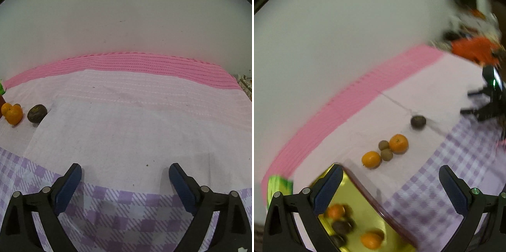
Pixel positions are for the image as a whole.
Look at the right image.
Q: With the surface at (x=334, y=159) as zero, what's the depth of the surface at (x=373, y=57)? Report lengths in cm. Digits only.
A: 15.5
Q: Now determine: the surface at (x=335, y=78) or the gold-lined box at (x=359, y=195), which is farther from the camera?
A: surface at (x=335, y=78)
Q: The dark round fruit at (x=418, y=121) — depth? Report lengths in cm. Digits only.
A: 26.8
Q: Estimate the camera's range to the surface at (x=483, y=112). Report lengths in cm. Digits only.
A: 19.7
Q: How far from the surface at (x=334, y=159) is the gold-lined box at (x=359, y=195)? Report lengths in cm. Digits only.
A: 12.0
